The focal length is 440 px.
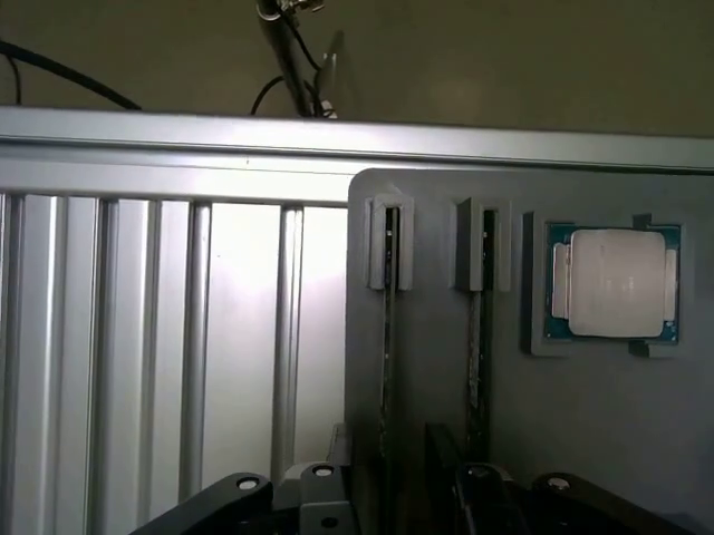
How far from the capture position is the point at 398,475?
0.594 feet

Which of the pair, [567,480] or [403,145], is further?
[403,145]

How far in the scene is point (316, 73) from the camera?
1.024 metres

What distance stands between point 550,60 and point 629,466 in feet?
3.705

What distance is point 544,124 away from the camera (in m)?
1.063

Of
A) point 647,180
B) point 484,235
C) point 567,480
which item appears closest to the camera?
point 567,480

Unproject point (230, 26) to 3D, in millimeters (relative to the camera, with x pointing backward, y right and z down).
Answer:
(-1062, -307, -603)

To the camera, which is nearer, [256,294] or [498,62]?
[256,294]

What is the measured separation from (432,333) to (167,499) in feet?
0.449

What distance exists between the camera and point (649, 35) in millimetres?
1074

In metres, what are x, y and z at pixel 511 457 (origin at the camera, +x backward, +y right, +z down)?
(-0.182, 0.065, 0.077)

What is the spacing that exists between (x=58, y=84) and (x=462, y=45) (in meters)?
0.990

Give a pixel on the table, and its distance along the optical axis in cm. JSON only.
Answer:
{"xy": [144, 336], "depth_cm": 19.2}

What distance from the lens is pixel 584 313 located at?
0.557ft

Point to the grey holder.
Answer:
[449,420]

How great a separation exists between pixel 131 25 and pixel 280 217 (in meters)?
1.168

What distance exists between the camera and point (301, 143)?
0.190 meters

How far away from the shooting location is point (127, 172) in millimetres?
190

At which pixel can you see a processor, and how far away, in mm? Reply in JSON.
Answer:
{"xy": [613, 281], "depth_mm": 169}

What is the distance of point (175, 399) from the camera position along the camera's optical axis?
0.630 feet
